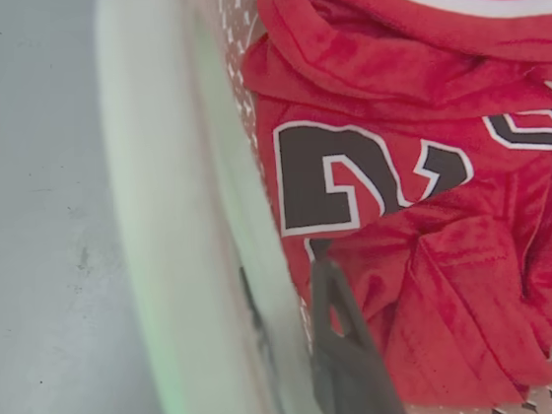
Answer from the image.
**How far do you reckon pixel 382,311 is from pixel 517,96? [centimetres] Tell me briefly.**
Approximately 11.9 cm.

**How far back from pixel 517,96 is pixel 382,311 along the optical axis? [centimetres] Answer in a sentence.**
Pixel 382,311 sits 3.4 cm further back.

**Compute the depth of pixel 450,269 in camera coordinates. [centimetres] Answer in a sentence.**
I'd estimate 22.9 cm.

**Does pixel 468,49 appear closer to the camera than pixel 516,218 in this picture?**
Yes.

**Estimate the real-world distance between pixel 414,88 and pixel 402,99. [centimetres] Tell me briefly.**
About 0.7 cm, straight-line.

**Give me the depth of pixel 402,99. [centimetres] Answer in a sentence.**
It's 20.8 cm away.

